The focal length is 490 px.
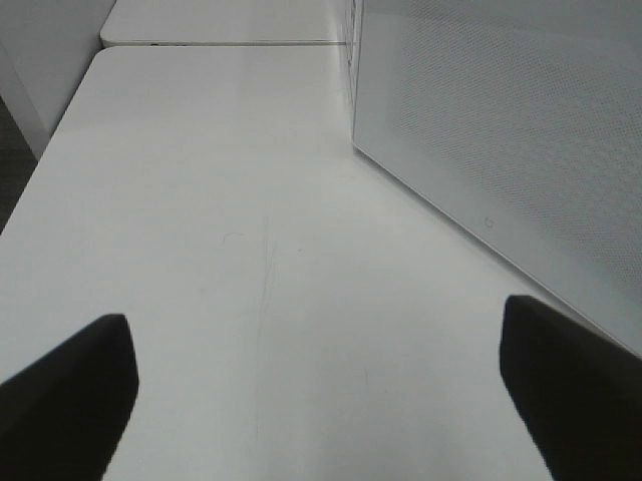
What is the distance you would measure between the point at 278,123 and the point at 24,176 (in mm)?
309

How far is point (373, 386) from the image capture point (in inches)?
14.97

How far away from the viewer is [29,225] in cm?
49.0

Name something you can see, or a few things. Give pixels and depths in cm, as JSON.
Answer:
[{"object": "microwave door", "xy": [502, 131], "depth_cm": 38.5}]

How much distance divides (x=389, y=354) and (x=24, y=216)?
0.38 meters

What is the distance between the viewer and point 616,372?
8.3 centimetres

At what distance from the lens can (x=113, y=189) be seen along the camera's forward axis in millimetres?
525

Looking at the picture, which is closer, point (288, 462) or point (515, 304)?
point (515, 304)

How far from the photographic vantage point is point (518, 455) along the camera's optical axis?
347 mm

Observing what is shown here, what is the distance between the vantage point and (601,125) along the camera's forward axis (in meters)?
0.32

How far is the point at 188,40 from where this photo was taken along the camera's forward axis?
2.393ft

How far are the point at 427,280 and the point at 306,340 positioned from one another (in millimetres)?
124

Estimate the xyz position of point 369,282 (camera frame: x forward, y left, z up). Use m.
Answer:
(0.446, -0.045, -0.057)

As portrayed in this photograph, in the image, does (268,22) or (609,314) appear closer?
(609,314)

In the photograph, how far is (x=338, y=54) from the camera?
2.313ft

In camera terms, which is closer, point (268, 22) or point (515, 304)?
point (515, 304)

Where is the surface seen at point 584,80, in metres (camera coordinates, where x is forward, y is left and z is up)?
(0.314, -0.167, 0.087)

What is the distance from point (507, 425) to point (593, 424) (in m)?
0.31
